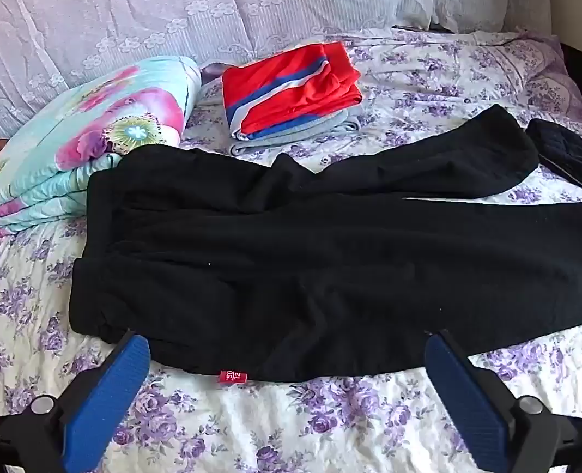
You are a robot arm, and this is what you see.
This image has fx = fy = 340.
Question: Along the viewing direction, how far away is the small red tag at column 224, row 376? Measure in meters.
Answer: It's roughly 0.237m from the lens.

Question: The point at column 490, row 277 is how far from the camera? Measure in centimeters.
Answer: Approximately 28.3cm.

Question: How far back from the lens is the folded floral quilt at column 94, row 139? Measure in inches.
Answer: 14.9in or so.

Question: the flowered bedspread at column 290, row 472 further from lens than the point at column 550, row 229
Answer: no

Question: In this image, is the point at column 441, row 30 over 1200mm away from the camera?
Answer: no

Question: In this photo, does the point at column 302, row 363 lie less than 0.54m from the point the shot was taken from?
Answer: yes

